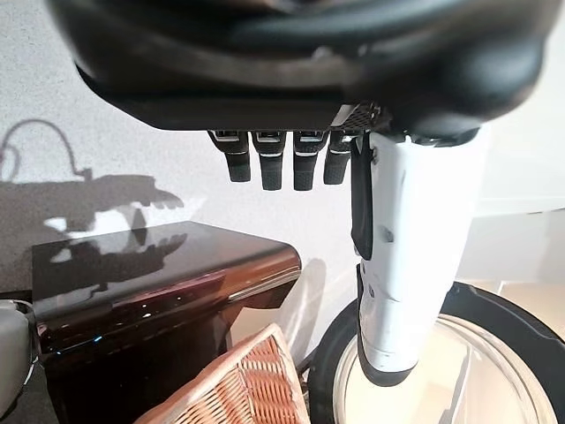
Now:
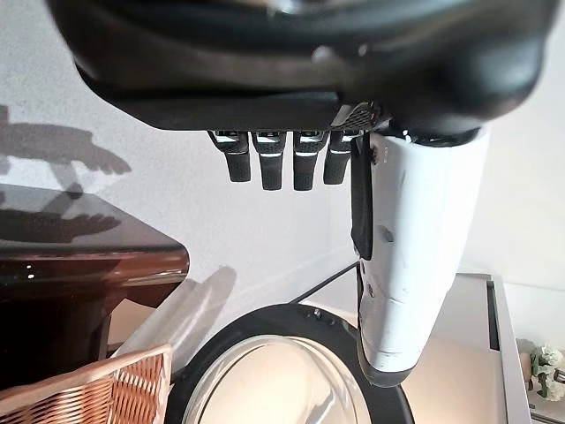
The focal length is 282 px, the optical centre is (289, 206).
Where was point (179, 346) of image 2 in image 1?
[293, 342]
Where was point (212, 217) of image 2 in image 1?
[289, 215]
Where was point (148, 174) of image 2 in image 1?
[226, 190]
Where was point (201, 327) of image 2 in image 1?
[308, 320]
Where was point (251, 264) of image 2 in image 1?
[336, 251]
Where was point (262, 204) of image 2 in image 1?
[332, 190]
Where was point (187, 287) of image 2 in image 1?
hidden
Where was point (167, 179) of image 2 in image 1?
[242, 190]
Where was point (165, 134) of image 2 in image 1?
hidden
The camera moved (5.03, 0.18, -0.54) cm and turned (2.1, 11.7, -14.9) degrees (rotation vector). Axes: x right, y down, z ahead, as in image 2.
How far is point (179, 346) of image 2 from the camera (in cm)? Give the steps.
Match in image 1: (293, 342)
Lens distortion: small
Without the rotation = (293, 342) rotated by (-2.1, -11.7, 14.9) degrees = (196, 348)
Parallax in x = 196 - 179 = 17 px
Pixels from centre = 196 - 289 = -93 px
Depth = (focal length · move right - pixels from centre · move ahead) / parallax = (282 · 5.03 - (-93) · (-0.54)) / 17 = (1418.46 - 50.22) / 17 = 1368.24 / 17 = 80.5 cm
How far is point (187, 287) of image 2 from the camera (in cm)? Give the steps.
Match in image 1: hidden, so can't triangulate
Depth ≈ 81.7 cm
